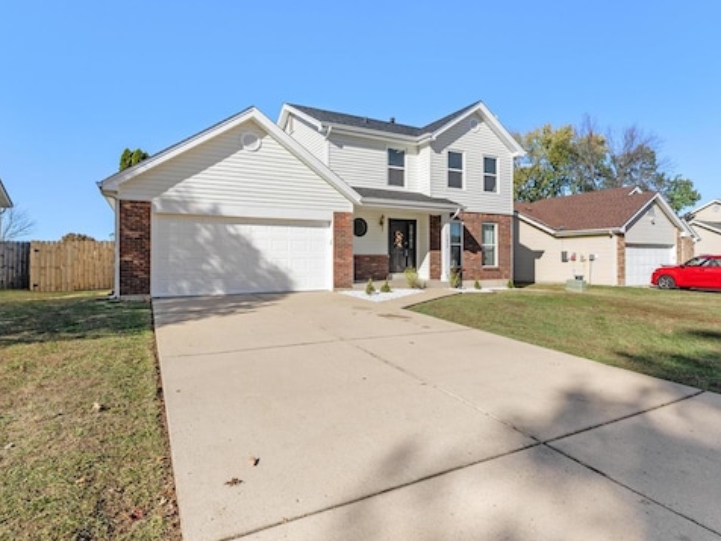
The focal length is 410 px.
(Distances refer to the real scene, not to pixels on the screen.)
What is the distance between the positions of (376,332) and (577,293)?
33.6ft

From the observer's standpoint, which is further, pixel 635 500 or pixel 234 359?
pixel 234 359

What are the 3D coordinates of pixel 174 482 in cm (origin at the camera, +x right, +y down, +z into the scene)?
(-112, 127, 253)

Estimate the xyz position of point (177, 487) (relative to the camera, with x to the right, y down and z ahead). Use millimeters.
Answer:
(-1076, 1271, 2478)

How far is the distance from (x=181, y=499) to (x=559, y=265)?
21434 mm

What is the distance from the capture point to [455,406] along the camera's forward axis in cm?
381

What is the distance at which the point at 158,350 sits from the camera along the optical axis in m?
5.52

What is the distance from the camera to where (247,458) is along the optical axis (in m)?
2.85

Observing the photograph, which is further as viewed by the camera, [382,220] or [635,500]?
[382,220]

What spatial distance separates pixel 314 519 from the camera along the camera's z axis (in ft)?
7.24

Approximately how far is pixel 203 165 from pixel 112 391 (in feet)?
27.8

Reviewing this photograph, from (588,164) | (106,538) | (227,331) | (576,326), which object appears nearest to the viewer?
(106,538)

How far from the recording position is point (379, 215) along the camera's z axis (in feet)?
49.9

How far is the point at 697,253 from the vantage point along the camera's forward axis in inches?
1101

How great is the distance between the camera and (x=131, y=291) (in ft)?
34.9

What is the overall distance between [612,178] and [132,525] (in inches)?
1796

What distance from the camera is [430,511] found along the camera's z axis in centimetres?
228

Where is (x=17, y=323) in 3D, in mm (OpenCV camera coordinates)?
(-5920, 901, 7141)

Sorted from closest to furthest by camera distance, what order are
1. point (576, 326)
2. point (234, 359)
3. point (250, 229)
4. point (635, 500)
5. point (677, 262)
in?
point (635, 500), point (234, 359), point (576, 326), point (250, 229), point (677, 262)

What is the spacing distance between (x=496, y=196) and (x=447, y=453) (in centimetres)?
1588

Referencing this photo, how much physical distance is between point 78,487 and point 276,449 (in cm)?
118

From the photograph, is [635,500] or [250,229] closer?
[635,500]

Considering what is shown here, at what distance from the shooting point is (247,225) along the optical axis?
11.9 m
